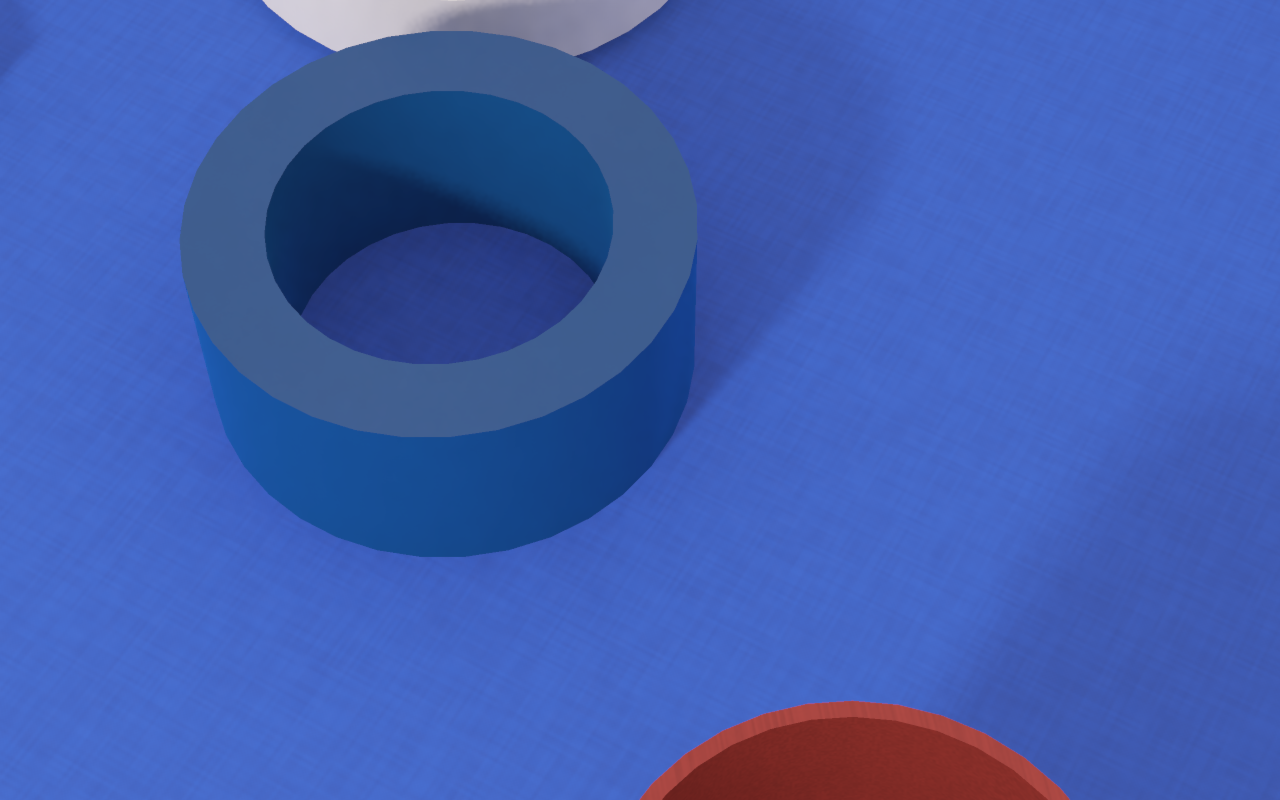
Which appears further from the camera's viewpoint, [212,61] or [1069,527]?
[212,61]

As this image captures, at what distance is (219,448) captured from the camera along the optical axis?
56.0 centimetres

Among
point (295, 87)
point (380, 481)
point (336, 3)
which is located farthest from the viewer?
point (336, 3)

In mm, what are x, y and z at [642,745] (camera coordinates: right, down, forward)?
(1, 73, 518)

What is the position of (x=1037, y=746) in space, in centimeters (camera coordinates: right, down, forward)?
(8.4, 7.3, 51.7)

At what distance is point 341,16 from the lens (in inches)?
24.05

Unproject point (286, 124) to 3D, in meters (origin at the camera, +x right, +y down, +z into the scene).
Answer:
(-0.079, -0.062, 0.552)

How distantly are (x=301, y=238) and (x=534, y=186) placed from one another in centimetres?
5.6

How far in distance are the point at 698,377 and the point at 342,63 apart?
10.9 centimetres

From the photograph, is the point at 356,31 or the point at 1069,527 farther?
the point at 356,31

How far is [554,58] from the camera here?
0.563 m

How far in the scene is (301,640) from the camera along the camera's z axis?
20.95 inches

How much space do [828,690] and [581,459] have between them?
0.072 meters

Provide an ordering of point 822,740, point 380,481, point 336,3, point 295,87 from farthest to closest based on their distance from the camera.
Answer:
point 336,3 → point 295,87 → point 380,481 → point 822,740

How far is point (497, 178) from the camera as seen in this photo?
581mm

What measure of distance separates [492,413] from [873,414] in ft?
0.334

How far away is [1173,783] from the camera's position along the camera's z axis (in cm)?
51.2

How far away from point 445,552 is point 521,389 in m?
0.051

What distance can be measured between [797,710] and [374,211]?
219 millimetres

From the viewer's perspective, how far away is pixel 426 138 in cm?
57.0

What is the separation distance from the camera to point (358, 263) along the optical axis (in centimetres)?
59.0

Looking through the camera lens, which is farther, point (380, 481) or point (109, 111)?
point (109, 111)

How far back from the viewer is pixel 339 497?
0.531 metres
